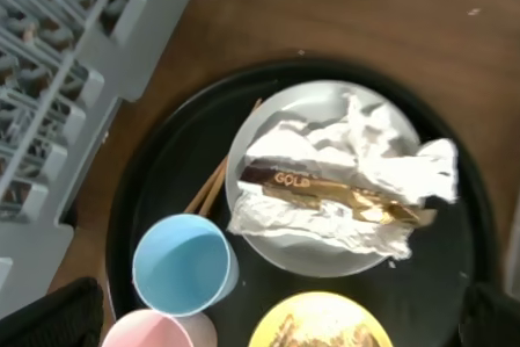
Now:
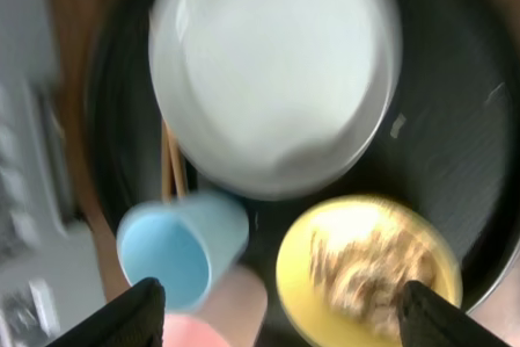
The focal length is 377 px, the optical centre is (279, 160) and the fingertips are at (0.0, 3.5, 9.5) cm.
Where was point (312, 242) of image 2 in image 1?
[284, 324]
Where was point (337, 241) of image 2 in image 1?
[305, 332]
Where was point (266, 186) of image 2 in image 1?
[274, 258]
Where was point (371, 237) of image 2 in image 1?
[336, 339]
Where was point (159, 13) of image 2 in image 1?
[270, 102]
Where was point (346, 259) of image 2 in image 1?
out of view
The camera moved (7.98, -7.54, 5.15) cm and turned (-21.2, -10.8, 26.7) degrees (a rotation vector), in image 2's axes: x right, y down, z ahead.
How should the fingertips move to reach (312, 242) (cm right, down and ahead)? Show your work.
Same point in image 1: (284, 324)
Lens distortion: small
Corrected for the turn = (284, 324) rotated by (21.2, 10.8, -26.7) degrees = (391, 148)
Shift in y = 148 − 242 = -94 px
Pixels from centre = 148 − 160 = -12 px
Depth = (focal length × move down − pixels from centre × move ahead) / shift = (377 × (-7.54) − (-12) × 5.15) / (-94) = (-2842.58 − (-61.8)) / (-94) = -2780.78 / (-94) = 29.6 cm
Right of the camera = (x − centre x) × depth / focal length = (312 − 279) × 29.6 / 377 = 2.6 cm
Down from the camera = (y − centre y) × depth / focal length = (242 − 160) × 29.6 / 377 = 6.4 cm
Offset = (right, down, depth) − fingertips = (2.6, 6.4, 29.6) − (0.0, 3.5, 9.5) = (2.6, 2.9, 20.1) cm
Would the fingertips close on that exact spot? no
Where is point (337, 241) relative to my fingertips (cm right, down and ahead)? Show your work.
Same point in image 1: (305, 332)
Lens distortion: small
Corrected for the turn = (305, 332) rotated by (21.2, 10.8, -26.7) degrees = (413, 146)
Shift in y = 146 − 241 = -95 px
Pixels from centre = 146 − 160 = -14 px
Depth = (focal length × move down − pixels from centre × move ahead) / shift = (377 × (-7.54) − (-14) × 5.15) / (-95) = (-2842.58 − (-72.1)) / (-95) = -2770.48 / (-95) = 29.2 cm
Right of the camera = (x − centre x) × depth / focal length = (337 − 279) × 29.2 / 377 = 4.5 cm
Down from the camera = (y − centre y) × depth / focal length = (241 − 160) × 29.2 / 377 = 6.3 cm
Offset = (right, down, depth) − fingertips = (4.5, 6.3, 29.2) − (0.0, 3.5, 9.5) = (4.5, 2.8, 19.7) cm
Would the fingertips close on that exact spot? no
